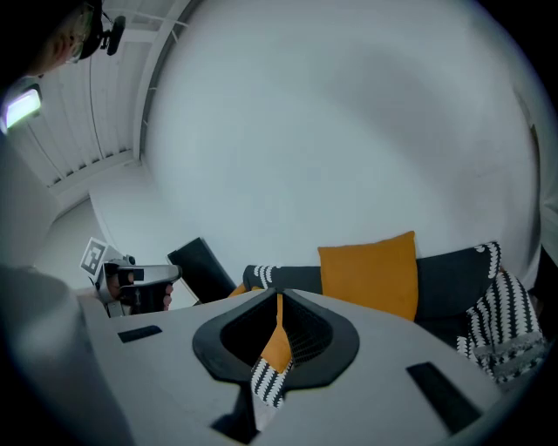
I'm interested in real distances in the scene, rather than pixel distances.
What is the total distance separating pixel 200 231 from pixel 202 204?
35.2cm

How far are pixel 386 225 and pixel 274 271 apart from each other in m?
0.654

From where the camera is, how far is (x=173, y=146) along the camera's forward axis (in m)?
0.819

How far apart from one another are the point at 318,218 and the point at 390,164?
316mm

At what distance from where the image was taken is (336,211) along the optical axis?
46.6 centimetres

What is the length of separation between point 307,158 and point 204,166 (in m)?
0.682

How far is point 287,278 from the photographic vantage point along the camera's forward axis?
75.4cm

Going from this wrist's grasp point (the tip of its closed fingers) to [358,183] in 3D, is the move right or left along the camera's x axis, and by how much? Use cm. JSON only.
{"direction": "right", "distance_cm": 26.4}

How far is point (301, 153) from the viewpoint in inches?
17.05

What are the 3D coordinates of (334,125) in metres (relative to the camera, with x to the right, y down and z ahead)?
(0.170, -0.336, 0.328)

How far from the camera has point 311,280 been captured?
2.127 feet

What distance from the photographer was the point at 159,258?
56.87 inches

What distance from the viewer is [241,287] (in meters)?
0.991

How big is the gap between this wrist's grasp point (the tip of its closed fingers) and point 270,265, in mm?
737

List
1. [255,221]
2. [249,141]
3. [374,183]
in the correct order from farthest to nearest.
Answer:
[255,221] > [249,141] > [374,183]

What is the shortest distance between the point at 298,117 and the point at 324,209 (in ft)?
1.152

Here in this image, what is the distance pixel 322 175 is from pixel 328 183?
35 millimetres

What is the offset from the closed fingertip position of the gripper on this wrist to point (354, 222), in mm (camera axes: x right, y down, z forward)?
(279, -88, 337)

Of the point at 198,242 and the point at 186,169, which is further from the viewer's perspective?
the point at 198,242

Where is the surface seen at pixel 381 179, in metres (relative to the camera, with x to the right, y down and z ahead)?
(0.314, -0.164, 0.332)

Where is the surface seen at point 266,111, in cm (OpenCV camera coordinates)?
(-5.4, -46.9, 40.6)

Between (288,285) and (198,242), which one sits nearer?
(288,285)

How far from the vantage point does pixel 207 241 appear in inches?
47.11

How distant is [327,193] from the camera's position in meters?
0.454

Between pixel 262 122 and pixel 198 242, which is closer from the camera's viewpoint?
pixel 262 122

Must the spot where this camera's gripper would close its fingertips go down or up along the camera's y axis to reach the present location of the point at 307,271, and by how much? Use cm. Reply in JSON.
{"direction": "down", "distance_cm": 15.5}

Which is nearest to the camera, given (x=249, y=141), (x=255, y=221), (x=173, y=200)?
(x=249, y=141)
